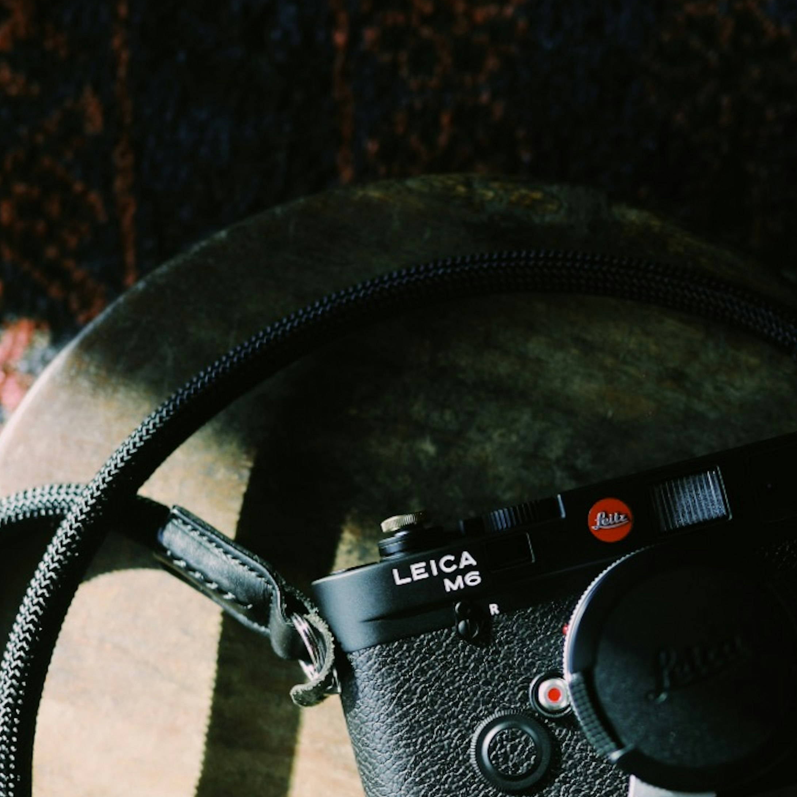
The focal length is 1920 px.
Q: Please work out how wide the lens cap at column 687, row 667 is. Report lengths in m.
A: Approximately 0.053 m.
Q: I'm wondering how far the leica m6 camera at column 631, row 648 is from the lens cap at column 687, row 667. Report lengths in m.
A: Approximately 0.013 m.
